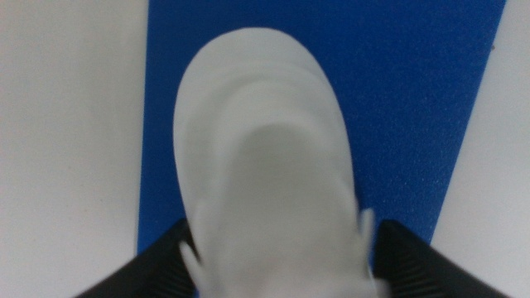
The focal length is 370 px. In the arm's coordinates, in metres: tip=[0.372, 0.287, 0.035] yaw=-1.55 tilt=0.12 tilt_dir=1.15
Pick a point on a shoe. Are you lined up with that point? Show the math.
Shoe: at (265, 166)
Going straight down, the gripper lands at: (286, 244)
Gap right in the picture ≈ -0.009 m
Gap up in the picture ≈ 0.023 m
Picture right, in the arm's axes = (cos(yaw), sin(yaw)) = (cos(-1.55), sin(-1.55)) = (0.021, -1.000)
Picture up, in the arm's axes = (-sin(yaw), cos(yaw)) = (1.000, 0.021)
Move = gap right * picture right + gap up * picture up = -0.009 * (0.021, -1.000) + 0.023 * (1.000, 0.021) = (0.023, 0.009) m
Goal = tip + move = (0.372, 0.287) + (0.023, 0.009) = (0.395, 0.296) m
Length of the move = sqrt(0.023^2 + 0.009^2) = 0.025 m
Lined up (within 0.02 m)? 0.025 >= 0.02, so no
